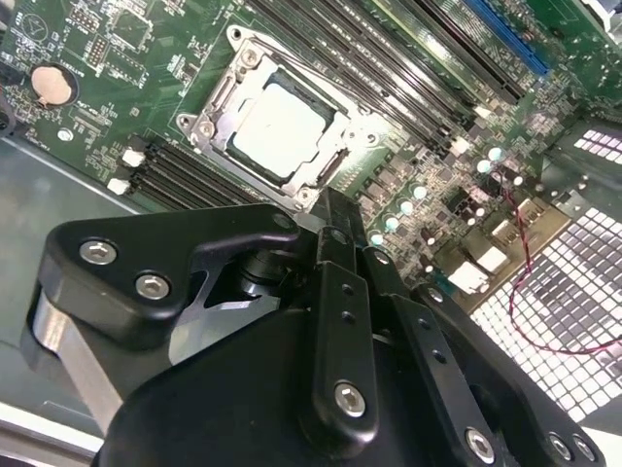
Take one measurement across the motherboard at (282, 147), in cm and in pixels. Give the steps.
True span ≈ 31.4 cm
Endpoints: (38, 147), (550, 147)
Apparent span = 550 - 38 = 512 px
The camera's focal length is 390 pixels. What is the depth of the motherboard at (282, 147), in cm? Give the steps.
Depth = focal length * true span / apparent span = 390 * 31.4 / 512 = 23.9 cm
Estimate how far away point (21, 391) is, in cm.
12.0
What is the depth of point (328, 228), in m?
0.13
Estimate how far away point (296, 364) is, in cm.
7.4
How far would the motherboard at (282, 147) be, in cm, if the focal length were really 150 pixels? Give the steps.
Depth = focal length * true span / apparent span = 150 * 31.4 / 512 = 9.2 cm
